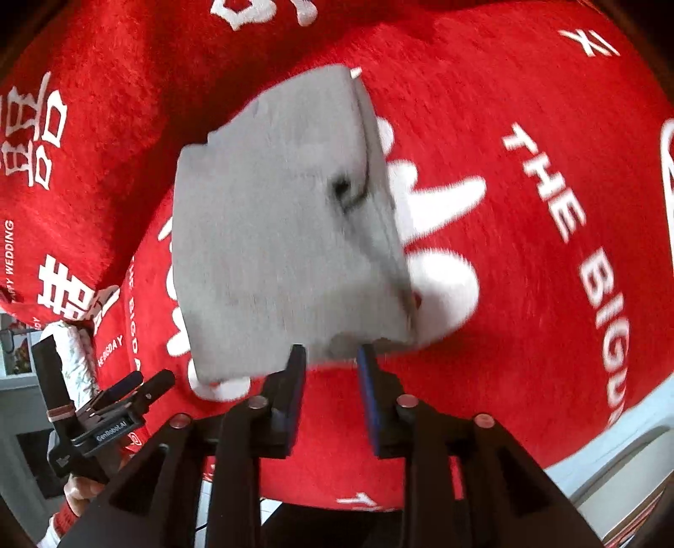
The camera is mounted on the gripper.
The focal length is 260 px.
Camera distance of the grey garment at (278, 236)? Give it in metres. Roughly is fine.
0.18

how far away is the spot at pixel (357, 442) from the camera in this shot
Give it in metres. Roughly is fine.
0.18

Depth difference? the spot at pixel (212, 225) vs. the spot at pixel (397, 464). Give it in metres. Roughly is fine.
0.04

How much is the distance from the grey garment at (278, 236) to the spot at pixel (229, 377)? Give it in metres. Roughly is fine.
0.12

